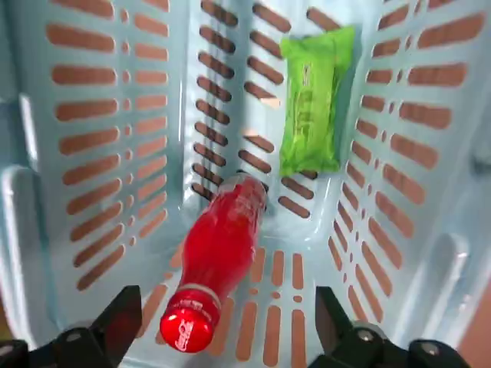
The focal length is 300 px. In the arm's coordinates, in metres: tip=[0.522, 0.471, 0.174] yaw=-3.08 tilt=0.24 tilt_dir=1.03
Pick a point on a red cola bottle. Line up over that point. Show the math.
Red cola bottle: pixel (220, 252)
Spot straight below the gripper: (230, 289)
Offset right in the image ≈ -0.009 m
Offset up in the image ≈ 0.009 m
Image right, in the arm's axes = (cos(yaw), sin(yaw)) = (cos(-3.08), sin(-3.08)) = (-0.998, -0.062)
Image up, in the arm's axes = (-sin(yaw), cos(yaw)) = (0.062, -0.998)
Move = offset right × image right + offset up × image up = -0.009 × (-0.998, -0.062) + 0.009 × (0.062, -0.998) = (0.010, -0.008) m
Goal = tip + move = (0.522, 0.471) + (0.010, -0.008) = (0.532, 0.463) m
Length of the move = √(0.010² + (-0.008)²) = 0.013 m
Lined up already (within 0.02 m)? 0.013 < 0.02, so yes
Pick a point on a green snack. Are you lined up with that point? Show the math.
Green snack: pixel (314, 99)
Spot straight below the gripper: (230, 289)
Offset right in the image ≈ 0.048 m
Offset up in the image ≈ 0.091 m
Image right, in the arm's axes = (cos(yaw), sin(yaw)) = (cos(-3.08), sin(-3.08)) = (-0.998, -0.062)
Image up, in the arm's axes = (-sin(yaw), cos(yaw)) = (0.062, -0.998)
Move = offset right × image right + offset up × image up = 0.048 × (-0.998, -0.062) + 0.091 × (0.062, -0.998) = (-0.042, -0.094) m
Goal = tip + move = (0.522, 0.471) + (-0.042, -0.094) = (0.480, 0.377) m
Length of the move = √((-0.042)² + (-0.094)²) = 0.103 m
Lined up (within 0.02 m)? 0.103 ≥ 0.02, so no
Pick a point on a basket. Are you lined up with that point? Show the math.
Basket: pixel (92, 115)
Spot straight below the gripper: (230, 289)
Offset right in the image ≈ -0.094 m
Offset up in the image ≈ 0.085 m
Image right, in the arm's axes = (cos(yaw), sin(yaw)) = (cos(-3.08), sin(-3.08)) = (-0.998, -0.062)
Image up, in the arm's axes = (-sin(yaw), cos(yaw)) = (0.062, -0.998)
Move = offset right × image right + offset up × image up = -0.094 × (-0.998, -0.062) + 0.085 × (0.062, -0.998) = (0.099, -0.079) m
Goal = tip + move = (0.522, 0.471) + (0.099, -0.079) = (0.621, 0.392) m
Length of the move = √(0.099² + (-0.079)²) = 0.127 m
Lined up (within 0.02 m)? 0.127 ≥ 0.02, so no
